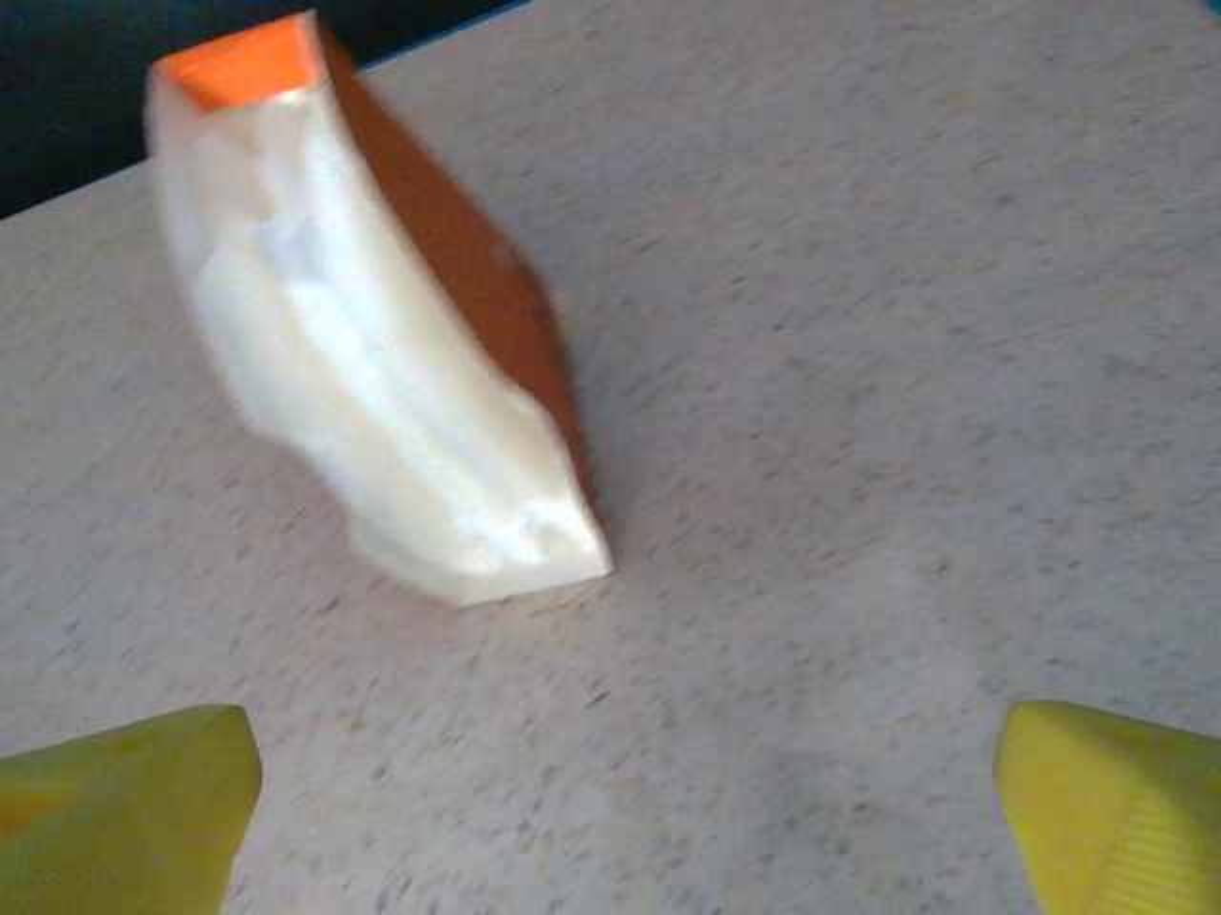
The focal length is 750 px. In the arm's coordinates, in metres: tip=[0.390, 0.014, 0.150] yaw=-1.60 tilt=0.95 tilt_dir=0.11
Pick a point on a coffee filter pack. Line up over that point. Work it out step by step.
Coffee filter pack: at (382, 365)
Where the gripper would land: (718, 801)
Offset right in the image: about -0.065 m
Offset up in the image: about 0.091 m
Image right, in the arm's axes = (cos(yaw), sin(yaw)) = (cos(-1.60), sin(-1.60)) = (-0.029, -1.000)
Image up, in the arm's axes = (-sin(yaw), cos(yaw)) = (1.000, -0.029)
Move = offset right * image right + offset up * image up = -0.065 * (-0.029, -1.000) + 0.091 * (1.000, -0.029) = (0.093, 0.062) m
Goal = tip + move = (0.390, 0.014) + (0.093, 0.062) = (0.483, 0.076) m
Length of the move = sqrt(0.093^2 + 0.062^2) = 0.112 m
Lined up already (within 0.02 m)? 0.112 >= 0.02, so no
